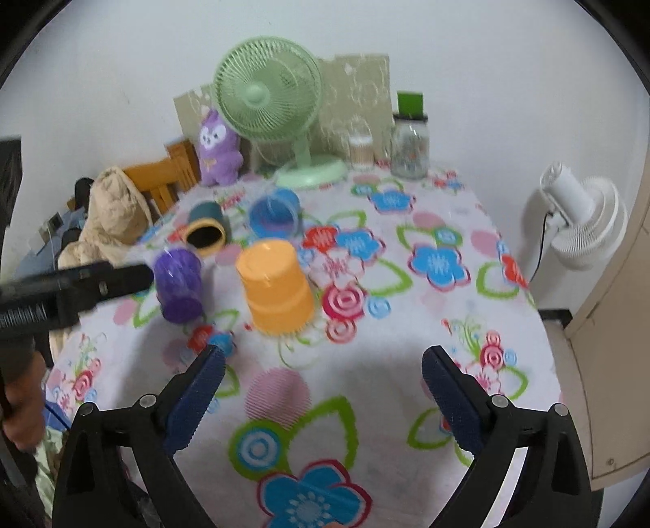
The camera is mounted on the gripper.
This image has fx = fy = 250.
Counting pixel columns from the left edge, does the purple plush toy come after the middle column?
No.
In a per-half count of items, which half's total, right or left, does the purple plush toy not add to?
Right.
Switching sharp focus from the orange cup to the purple plush toy, should the focus distance move nearer or farther?
Farther.
